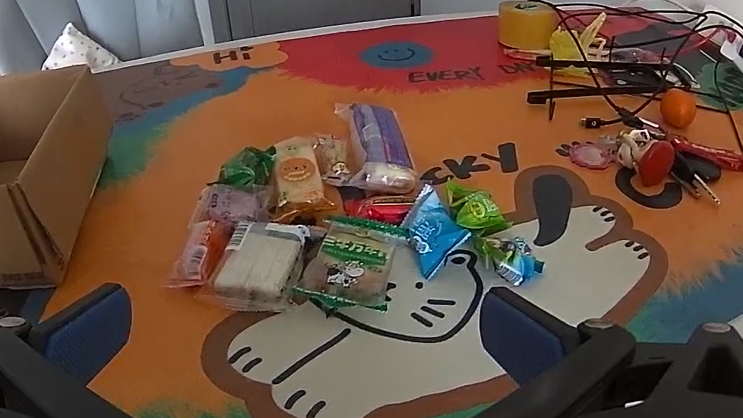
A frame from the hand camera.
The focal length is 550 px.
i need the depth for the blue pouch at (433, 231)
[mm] 367 mm
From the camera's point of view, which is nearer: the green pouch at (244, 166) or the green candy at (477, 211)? the green candy
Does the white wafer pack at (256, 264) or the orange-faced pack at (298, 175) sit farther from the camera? the orange-faced pack
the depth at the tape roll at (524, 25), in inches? 26.2 in
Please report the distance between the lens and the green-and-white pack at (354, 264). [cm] 35.7 cm
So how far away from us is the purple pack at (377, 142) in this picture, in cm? 46.0 cm
